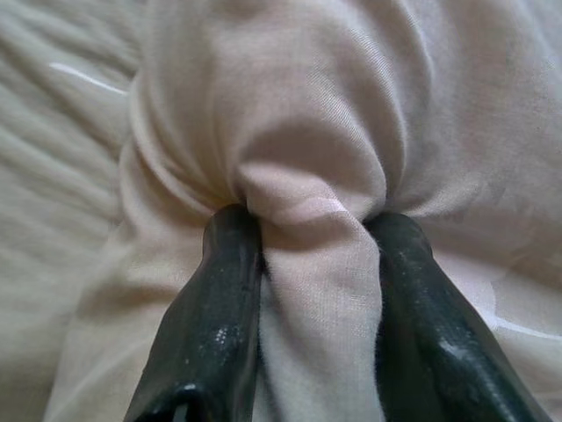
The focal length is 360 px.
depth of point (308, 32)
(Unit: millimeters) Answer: About 67 millimeters.
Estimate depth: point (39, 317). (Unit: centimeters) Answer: 10.3 centimeters.
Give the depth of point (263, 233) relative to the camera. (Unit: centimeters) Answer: Looks like 7.7 centimeters.
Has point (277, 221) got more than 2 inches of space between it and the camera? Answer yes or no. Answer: yes
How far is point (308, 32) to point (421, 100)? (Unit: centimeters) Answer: Roughly 2.9 centimeters in a straight line.
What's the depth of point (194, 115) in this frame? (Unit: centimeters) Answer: I'd estimate 8.6 centimeters.
